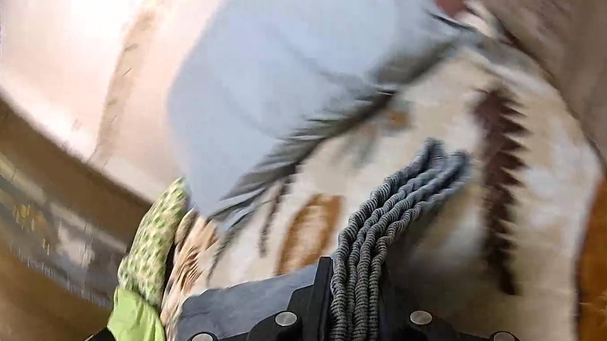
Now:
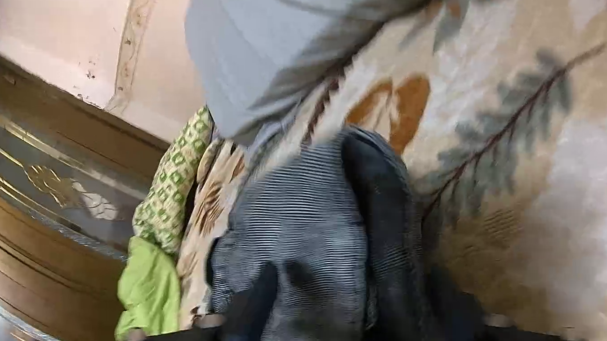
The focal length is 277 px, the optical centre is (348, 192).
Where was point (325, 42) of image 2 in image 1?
[278, 156]
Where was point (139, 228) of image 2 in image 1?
[123, 280]
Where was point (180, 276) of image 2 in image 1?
[164, 325]
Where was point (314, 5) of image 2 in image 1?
[269, 127]
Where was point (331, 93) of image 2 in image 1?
[281, 198]
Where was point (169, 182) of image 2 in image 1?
[152, 242]
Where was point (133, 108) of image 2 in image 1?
[113, 163]
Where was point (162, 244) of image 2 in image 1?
[146, 296]
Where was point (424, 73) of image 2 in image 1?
[343, 196]
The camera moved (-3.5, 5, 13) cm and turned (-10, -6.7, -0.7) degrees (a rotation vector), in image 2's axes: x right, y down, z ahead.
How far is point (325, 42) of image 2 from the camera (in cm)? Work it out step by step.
In image 1: (278, 156)
Lens distortion: too large to triangulate
Depth by eye: about 30.9 cm
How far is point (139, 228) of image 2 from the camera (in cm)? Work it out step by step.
In image 1: (123, 280)
Lens distortion: too large to triangulate
Depth by eye: about 68.2 cm
